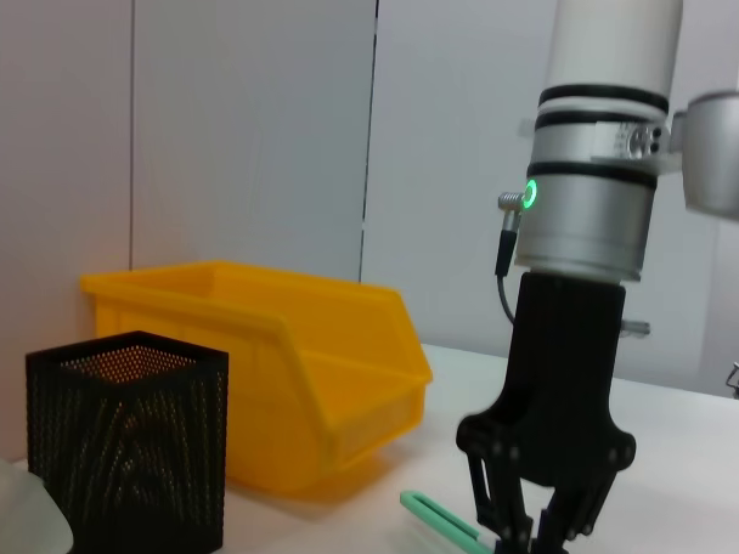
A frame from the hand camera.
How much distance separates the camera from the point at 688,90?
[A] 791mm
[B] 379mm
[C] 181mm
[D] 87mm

[A]

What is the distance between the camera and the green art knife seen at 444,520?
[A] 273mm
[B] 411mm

[B]

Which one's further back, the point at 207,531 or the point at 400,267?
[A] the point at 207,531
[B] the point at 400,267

[B]

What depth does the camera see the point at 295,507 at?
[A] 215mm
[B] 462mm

[B]

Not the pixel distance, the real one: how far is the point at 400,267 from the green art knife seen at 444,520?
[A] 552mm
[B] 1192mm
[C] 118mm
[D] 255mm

[A]

